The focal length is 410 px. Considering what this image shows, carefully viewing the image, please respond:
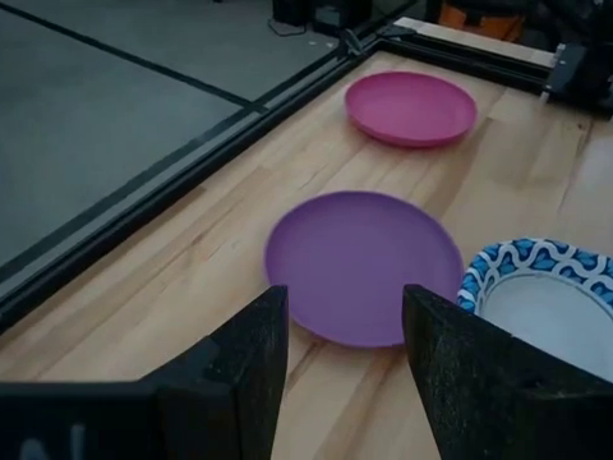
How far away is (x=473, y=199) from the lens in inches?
20.05

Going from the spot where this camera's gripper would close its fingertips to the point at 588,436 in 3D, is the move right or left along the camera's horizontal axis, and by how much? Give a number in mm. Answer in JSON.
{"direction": "right", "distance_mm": 19}

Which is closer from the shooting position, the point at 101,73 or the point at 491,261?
the point at 491,261

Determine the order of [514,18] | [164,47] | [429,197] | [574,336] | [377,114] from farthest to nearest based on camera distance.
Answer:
[164,47] → [514,18] → [377,114] → [429,197] → [574,336]

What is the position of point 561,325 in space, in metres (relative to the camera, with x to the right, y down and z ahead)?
(0.242, 0.091, 0.386)

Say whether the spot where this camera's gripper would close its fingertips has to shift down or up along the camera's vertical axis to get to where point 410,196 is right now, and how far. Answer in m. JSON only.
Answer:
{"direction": "up", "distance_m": 0.062}

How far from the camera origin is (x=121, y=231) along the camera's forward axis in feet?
1.487

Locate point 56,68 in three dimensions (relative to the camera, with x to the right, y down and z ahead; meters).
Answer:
(-1.551, -1.003, 2.580)

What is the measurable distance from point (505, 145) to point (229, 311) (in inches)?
17.85

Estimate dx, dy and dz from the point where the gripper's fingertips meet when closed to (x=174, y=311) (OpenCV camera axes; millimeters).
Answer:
(-139, 58, 289)

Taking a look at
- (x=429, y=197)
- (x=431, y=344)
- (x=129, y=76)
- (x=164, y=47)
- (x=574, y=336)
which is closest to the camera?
(x=431, y=344)

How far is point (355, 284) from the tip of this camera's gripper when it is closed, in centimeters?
30.9

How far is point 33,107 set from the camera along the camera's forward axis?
2259 mm

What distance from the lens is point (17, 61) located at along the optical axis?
2.636 metres

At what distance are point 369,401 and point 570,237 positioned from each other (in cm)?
31.2

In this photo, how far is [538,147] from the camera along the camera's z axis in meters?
0.584

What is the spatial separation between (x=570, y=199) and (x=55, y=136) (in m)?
2.275

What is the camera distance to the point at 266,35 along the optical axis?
296.0 cm

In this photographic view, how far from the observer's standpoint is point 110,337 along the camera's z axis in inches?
14.85

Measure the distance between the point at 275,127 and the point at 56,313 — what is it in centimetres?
37.2

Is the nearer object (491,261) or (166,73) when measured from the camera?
(491,261)

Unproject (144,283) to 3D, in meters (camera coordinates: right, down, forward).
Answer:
(-0.164, 0.054, 0.421)

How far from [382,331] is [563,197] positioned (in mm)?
321

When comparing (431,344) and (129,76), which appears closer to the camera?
(431,344)

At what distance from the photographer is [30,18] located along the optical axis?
312.6 centimetres

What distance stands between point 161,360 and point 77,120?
7.306ft

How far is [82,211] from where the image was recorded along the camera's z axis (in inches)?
67.52
